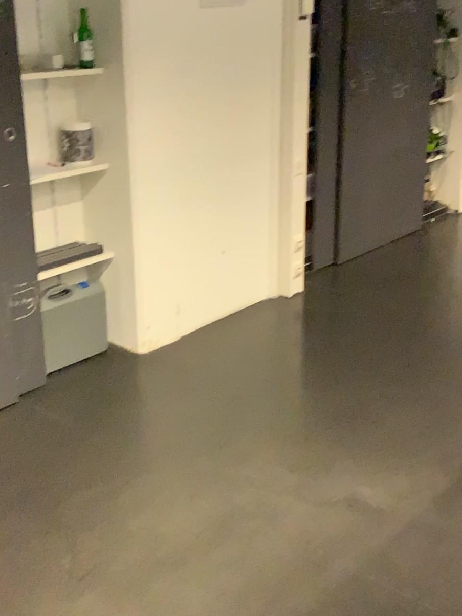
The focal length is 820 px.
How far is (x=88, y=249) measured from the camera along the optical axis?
3.58 meters

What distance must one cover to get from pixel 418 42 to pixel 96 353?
2818 millimetres

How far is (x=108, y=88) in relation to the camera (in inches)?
134

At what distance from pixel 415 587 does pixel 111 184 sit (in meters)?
2.09

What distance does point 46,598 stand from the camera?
2192 mm

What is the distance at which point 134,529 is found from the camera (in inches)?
97.7

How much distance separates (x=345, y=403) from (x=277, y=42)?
1813mm

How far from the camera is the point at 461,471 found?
2.77 metres

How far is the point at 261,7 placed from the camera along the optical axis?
3815mm

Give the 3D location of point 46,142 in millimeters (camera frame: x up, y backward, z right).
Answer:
(671, -3240, -747)

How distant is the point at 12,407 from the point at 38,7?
1.60 metres

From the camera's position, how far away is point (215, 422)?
310 cm

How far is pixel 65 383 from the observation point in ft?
11.2

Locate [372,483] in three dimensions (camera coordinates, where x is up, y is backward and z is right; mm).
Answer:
(-566, -2711, 457)

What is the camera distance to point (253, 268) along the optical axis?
13.9ft

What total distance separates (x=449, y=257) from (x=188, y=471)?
2.76 m

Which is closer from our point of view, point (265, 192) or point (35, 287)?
point (35, 287)

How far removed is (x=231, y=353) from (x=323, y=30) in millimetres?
1885

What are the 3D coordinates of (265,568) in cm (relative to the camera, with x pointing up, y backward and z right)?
(-72, -232, 9)
